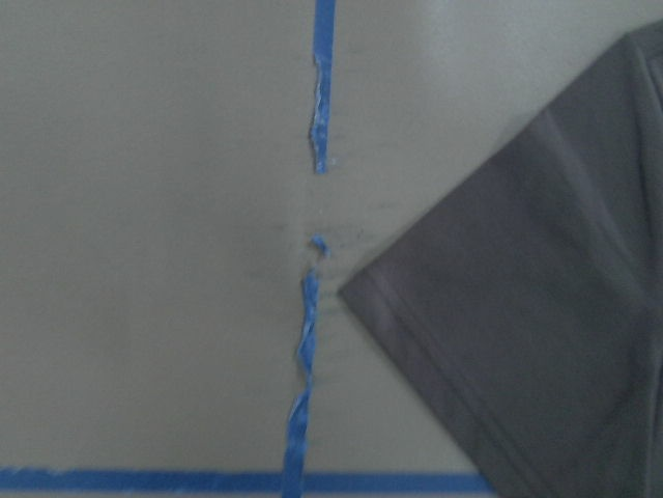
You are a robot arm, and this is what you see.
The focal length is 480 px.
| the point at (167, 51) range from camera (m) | 0.231 |
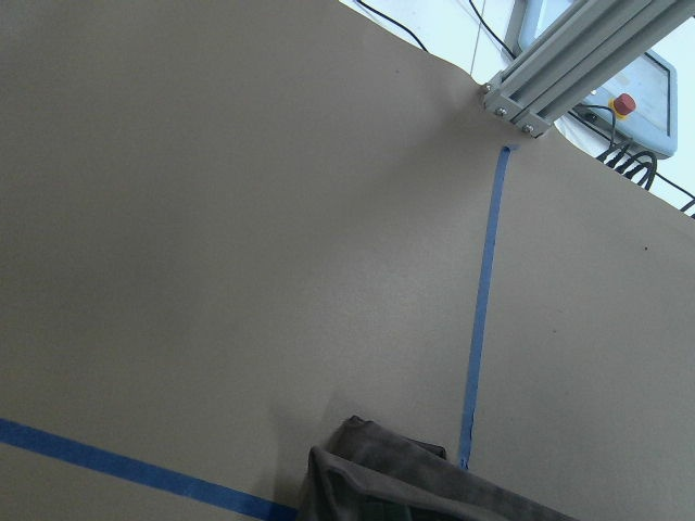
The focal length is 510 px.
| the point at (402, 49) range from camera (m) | 0.461 |
